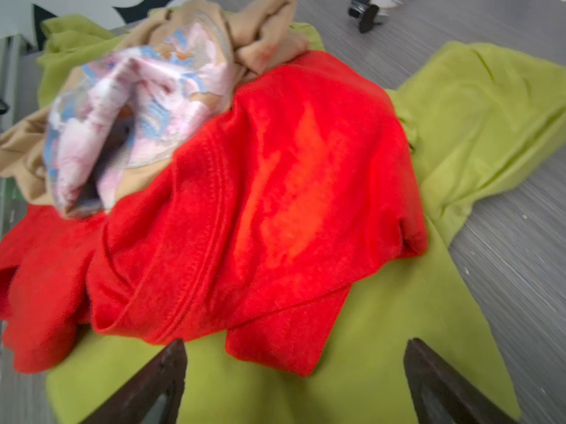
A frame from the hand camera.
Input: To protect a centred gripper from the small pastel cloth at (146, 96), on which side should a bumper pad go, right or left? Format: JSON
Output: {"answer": "left"}
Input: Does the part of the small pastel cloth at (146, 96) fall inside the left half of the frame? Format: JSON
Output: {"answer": "yes"}
